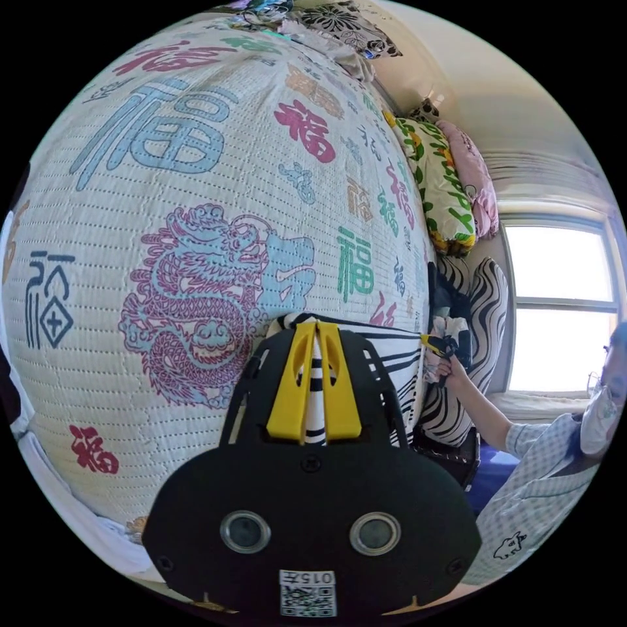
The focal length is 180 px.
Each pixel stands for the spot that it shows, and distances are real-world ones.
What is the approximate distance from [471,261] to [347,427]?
55.69 inches

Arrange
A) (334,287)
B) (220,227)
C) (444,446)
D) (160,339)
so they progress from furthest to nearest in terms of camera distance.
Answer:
1. (444,446)
2. (334,287)
3. (220,227)
4. (160,339)

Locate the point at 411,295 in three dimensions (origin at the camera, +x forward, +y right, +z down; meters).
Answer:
(0.469, 0.260, -0.065)

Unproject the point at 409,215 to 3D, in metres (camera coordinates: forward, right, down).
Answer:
(0.494, 0.297, -0.336)

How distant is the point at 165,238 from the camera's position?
97 millimetres

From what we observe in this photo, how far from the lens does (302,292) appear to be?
0.194 meters

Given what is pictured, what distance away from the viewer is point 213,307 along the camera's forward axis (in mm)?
128

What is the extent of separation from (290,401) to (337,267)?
7.76 inches

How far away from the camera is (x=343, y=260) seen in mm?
244

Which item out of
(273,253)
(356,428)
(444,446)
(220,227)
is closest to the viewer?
(356,428)

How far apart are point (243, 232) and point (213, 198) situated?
0.041 metres

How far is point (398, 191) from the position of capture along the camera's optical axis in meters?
0.445

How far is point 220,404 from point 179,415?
1.43 inches

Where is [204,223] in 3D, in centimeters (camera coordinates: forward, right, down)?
(11.7, -9.0, -7.6)

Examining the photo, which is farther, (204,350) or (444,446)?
(444,446)

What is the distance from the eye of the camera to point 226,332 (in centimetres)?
13.6

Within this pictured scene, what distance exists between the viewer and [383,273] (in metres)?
0.325

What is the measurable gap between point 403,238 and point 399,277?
0.127 meters

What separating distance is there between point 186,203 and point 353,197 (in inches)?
10.15

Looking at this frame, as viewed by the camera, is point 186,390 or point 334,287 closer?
point 186,390

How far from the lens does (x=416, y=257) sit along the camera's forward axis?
52.7 cm

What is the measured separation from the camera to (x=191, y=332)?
0.116 m

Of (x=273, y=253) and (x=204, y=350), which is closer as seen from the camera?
(x=204, y=350)
